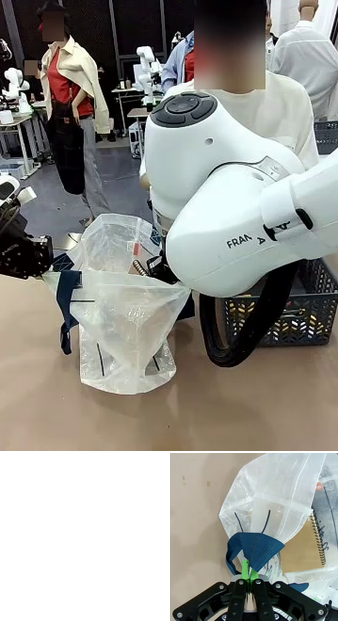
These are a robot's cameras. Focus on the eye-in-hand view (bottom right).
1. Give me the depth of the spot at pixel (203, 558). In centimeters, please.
27 cm.
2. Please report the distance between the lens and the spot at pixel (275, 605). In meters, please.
0.10 m.
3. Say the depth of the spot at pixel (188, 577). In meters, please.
0.25 m.
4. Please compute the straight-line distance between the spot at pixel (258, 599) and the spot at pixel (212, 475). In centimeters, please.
27 cm.
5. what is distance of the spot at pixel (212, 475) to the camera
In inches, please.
10 in.
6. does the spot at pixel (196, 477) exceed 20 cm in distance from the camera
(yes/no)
Yes.
